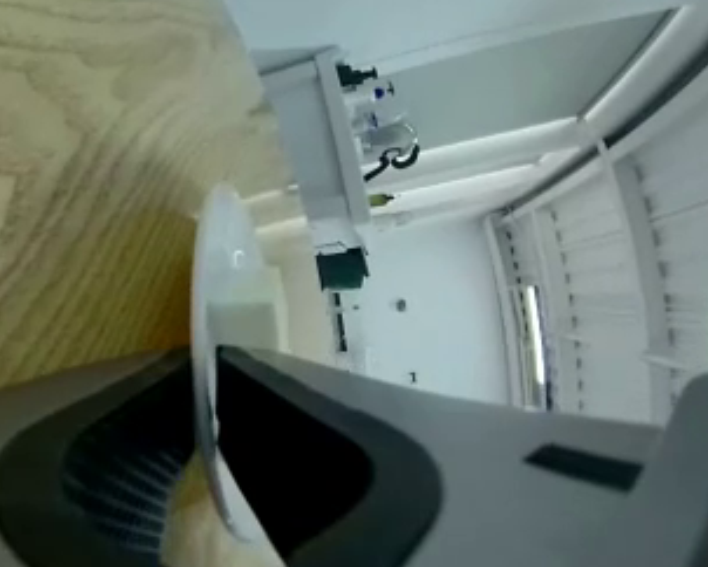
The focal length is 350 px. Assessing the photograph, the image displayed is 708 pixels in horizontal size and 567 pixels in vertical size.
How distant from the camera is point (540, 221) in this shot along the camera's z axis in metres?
4.124

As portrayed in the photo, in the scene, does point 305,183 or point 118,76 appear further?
point 305,183

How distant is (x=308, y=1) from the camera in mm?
650

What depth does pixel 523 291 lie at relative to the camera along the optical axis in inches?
187.35

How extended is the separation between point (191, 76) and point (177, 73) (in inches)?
0.89

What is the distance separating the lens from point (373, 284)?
493.2cm

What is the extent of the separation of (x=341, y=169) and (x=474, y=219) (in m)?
4.438

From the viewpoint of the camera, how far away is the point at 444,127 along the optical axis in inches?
78.34

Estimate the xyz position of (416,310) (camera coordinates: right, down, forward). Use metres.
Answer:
(0.807, 0.356, 4.958)

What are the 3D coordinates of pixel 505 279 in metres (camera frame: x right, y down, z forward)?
(1.986, 0.011, 4.921)

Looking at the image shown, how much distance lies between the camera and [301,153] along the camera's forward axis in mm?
883

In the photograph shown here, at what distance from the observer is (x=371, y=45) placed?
88.8 cm

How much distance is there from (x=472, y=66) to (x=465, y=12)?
1.945 ft

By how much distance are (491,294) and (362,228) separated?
4458 millimetres

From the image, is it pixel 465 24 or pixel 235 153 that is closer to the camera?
pixel 235 153

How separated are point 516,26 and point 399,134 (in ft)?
1.838

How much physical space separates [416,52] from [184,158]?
1067 millimetres

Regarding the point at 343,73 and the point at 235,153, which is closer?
the point at 235,153

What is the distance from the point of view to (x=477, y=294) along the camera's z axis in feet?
16.330

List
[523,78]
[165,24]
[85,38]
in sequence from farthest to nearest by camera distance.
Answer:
1. [523,78]
2. [165,24]
3. [85,38]

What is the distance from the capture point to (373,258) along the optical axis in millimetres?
4926

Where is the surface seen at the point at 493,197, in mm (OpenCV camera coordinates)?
(1536, -848, 3909)

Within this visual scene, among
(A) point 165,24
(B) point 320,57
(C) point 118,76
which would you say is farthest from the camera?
(B) point 320,57
